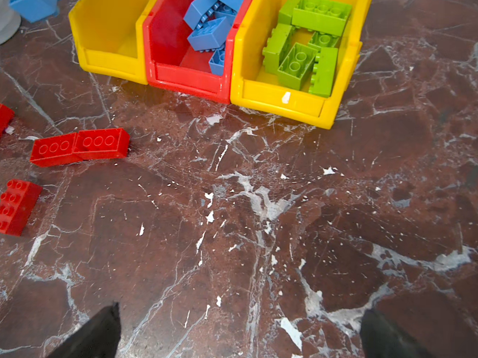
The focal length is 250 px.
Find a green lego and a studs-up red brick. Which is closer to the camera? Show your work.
Green lego: at (319, 15), depth ≈ 29.1 cm
Studs-up red brick: at (51, 152), depth ≈ 32.6 cm
Compare the depths: 29.1 < 32.6
Closer: green lego
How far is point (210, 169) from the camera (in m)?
0.30
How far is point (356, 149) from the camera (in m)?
0.28
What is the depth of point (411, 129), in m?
0.28
